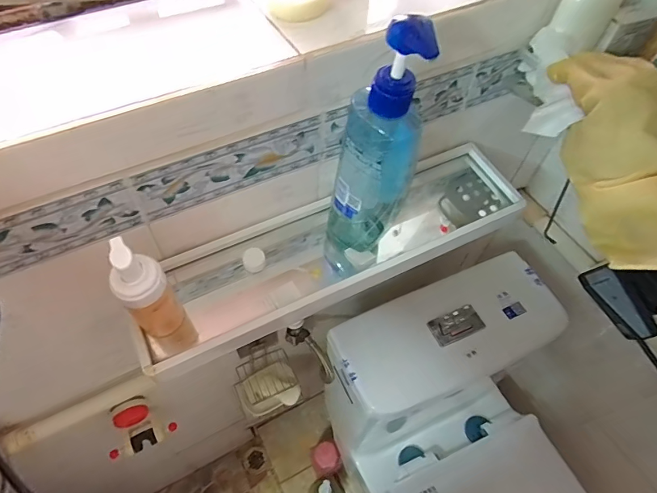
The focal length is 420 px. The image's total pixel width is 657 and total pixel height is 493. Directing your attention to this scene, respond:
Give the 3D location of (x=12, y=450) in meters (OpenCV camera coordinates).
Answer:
(-0.434, 0.279, 0.545)

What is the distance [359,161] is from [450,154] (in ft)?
0.95

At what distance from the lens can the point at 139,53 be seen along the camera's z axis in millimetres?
410

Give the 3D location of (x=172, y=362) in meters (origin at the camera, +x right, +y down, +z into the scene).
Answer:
(-0.160, 0.117, 0.416)

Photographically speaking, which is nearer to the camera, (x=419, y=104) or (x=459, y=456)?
(x=419, y=104)

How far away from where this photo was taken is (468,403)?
97.3 centimetres

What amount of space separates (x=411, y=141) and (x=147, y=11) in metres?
0.35

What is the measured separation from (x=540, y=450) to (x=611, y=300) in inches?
26.86

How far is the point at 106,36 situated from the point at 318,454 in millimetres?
1074

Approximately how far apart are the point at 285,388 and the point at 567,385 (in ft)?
2.23

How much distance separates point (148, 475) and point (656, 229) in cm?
143.5

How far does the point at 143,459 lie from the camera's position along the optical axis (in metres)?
1.28

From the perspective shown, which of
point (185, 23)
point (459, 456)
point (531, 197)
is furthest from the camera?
point (459, 456)

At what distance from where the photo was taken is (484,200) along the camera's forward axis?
2.314 feet

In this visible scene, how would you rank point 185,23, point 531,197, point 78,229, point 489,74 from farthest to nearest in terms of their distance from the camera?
point 531,197
point 489,74
point 185,23
point 78,229

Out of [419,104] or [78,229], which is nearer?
[78,229]

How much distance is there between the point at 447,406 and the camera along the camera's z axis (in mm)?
978

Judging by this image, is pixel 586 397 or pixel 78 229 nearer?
pixel 78 229

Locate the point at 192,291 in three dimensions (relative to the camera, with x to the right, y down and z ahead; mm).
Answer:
(-201, 65, 596)

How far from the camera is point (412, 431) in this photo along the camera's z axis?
0.96m

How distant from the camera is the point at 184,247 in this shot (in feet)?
1.59

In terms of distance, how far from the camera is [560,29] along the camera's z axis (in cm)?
47.5

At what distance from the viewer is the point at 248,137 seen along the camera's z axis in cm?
40.1
